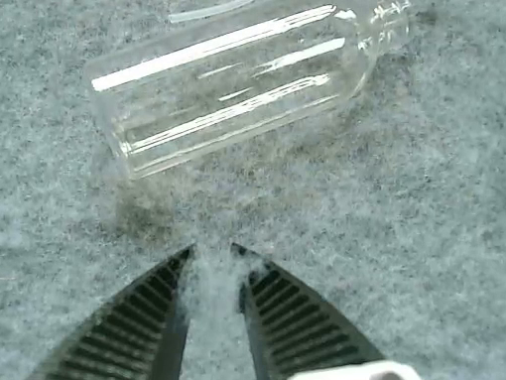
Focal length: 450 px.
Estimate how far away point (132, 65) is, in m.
0.182
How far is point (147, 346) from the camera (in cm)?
9.5
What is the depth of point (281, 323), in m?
0.101
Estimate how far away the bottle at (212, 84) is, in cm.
18.2
